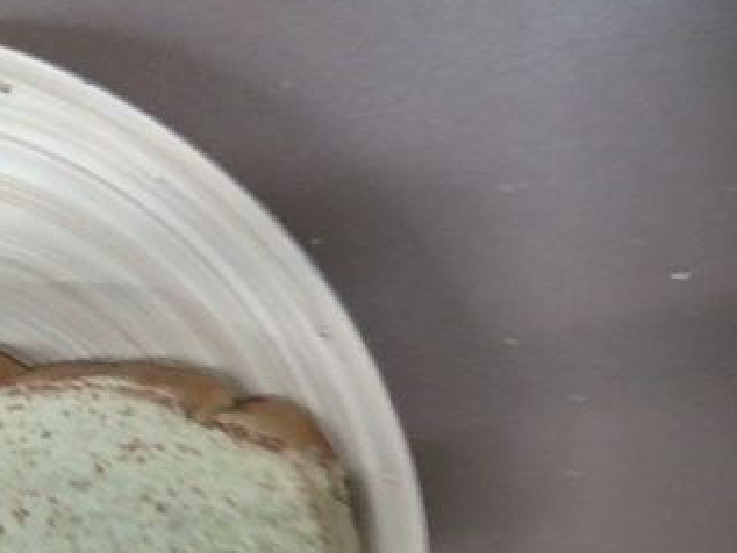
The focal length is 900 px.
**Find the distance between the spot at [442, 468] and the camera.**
about 281 millimeters

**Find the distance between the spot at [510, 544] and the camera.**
about 285 millimeters

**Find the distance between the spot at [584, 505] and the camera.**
about 282 millimeters

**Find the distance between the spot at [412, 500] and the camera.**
about 238 millimeters

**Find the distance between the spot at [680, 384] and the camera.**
about 274 millimeters

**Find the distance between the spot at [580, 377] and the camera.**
about 275 millimeters

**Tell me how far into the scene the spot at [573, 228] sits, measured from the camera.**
about 267 millimeters

